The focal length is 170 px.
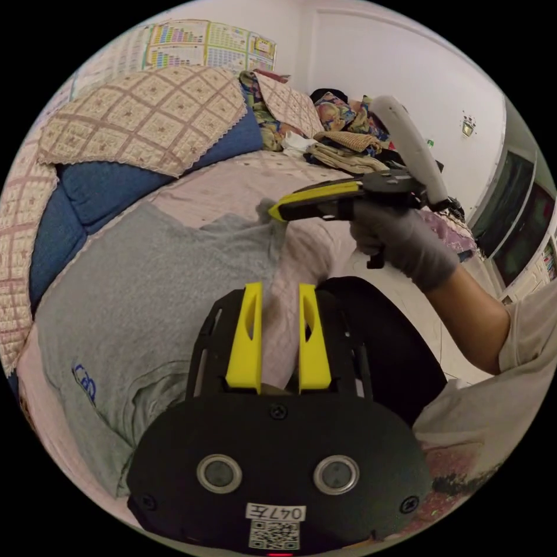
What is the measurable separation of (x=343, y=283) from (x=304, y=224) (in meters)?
0.22

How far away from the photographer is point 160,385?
0.600 ft

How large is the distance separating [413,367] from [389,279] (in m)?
1.22

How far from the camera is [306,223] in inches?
18.81

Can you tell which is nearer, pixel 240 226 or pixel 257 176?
pixel 240 226

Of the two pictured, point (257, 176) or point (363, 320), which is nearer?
point (363, 320)

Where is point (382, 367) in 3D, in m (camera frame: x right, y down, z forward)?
(0.211, 0.178, 0.265)

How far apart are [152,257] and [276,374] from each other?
399 mm

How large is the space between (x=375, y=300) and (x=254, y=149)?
51.40 inches

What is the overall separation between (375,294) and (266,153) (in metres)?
1.25

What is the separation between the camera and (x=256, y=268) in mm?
344

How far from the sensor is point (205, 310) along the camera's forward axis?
0.911 feet

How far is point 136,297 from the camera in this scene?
278 mm

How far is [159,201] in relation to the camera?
52.5 cm

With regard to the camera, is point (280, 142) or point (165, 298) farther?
point (280, 142)

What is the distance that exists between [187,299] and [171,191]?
59.2cm

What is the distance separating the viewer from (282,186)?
633mm

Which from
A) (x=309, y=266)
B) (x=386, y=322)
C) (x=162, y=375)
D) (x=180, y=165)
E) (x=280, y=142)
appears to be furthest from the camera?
(x=280, y=142)

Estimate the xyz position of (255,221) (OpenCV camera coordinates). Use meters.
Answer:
(-0.067, -0.163, 0.454)

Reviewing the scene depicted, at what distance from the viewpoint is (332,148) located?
85.2 cm

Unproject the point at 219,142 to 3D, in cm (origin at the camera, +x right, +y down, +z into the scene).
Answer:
(-34.1, -79.2, 73.2)

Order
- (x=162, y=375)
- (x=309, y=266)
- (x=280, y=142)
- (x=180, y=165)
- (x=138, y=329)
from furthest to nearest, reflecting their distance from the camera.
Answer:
1. (x=280, y=142)
2. (x=180, y=165)
3. (x=309, y=266)
4. (x=138, y=329)
5. (x=162, y=375)

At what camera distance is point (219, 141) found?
28.64 inches
